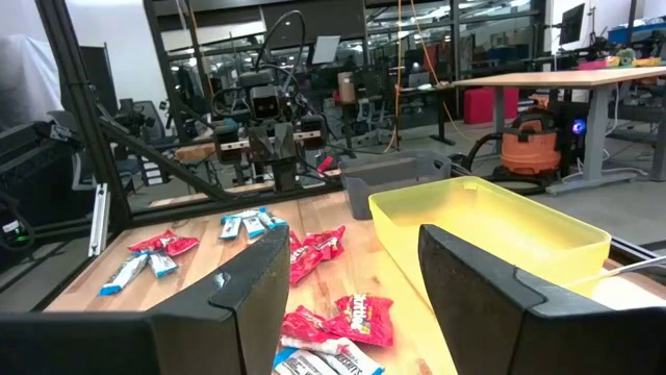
Prompt: Work out how far the point at (x=620, y=108) is from the camera's viewpoint.
A. 258 centimetres
B. 496 centimetres
C. 953 centimetres
Response: A.

Prompt: From this vantage point, how far off is the point at (x=642, y=35)?
A. 658 centimetres
B. 74 centimetres
C. 318 centimetres
D. 153 centimetres
Response: C.

Prompt: How far does the point at (x=282, y=108) sit from the point at (x=102, y=82)?
A. 465 centimetres
B. 151 centimetres
C. 265 centimetres
D. 86 centimetres
Response: B.

Prompt: Which is at a greater distance from the camera, the point at (x=354, y=17) or the point at (x=541, y=230)?
A. the point at (x=541, y=230)
B. the point at (x=354, y=17)
Response: B.

Prompt: Now find how far the point at (x=354, y=17) is from the point at (x=492, y=326).
A. 630 centimetres
B. 404 centimetres
Response: B.

Prompt: I need to know: is the point at (x=102, y=82) over 400 centimetres from the camera?
A. Yes
B. No
Response: B.

Prompt: How far does the point at (x=492, y=326) lie from the point of view of this shot?
A. 3 centimetres
B. 7 centimetres
C. 2 centimetres
D. 1 centimetre
Response: B.

